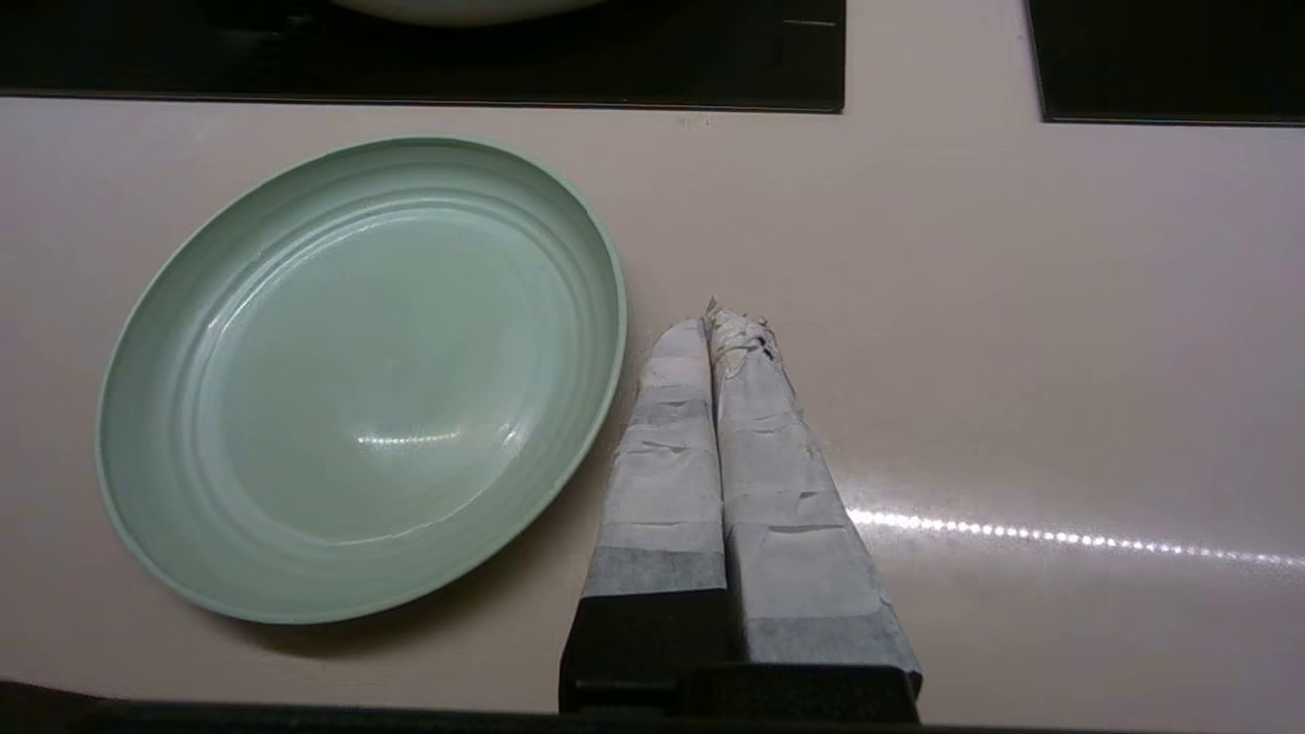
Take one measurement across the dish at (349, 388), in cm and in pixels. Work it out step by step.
Actual span ≈ 19.3 cm
Edges: (132, 552), (586, 211)
Span in the image = √((586 − 132)² + (552 − 211)²) = 568 px
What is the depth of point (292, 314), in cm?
27.5
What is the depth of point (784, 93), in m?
0.300
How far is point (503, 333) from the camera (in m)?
0.262
